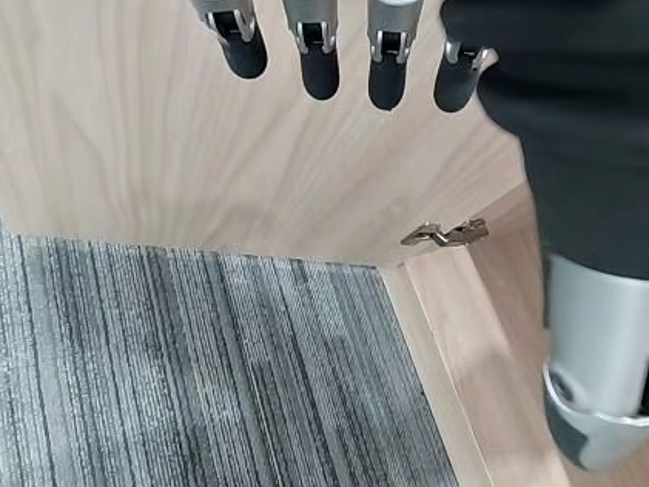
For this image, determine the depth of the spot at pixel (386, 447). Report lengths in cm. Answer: roughly 59 centimeters
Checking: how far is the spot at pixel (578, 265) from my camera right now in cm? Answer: roughly 8 centimeters
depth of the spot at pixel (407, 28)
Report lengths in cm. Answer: roughly 14 centimeters
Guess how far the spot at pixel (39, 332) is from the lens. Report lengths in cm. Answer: roughly 50 centimeters
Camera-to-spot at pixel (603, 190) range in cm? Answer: roughly 6 centimeters
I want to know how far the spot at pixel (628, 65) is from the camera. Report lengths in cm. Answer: roughly 5 centimeters
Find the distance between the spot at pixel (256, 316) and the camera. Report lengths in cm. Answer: roughly 59 centimeters
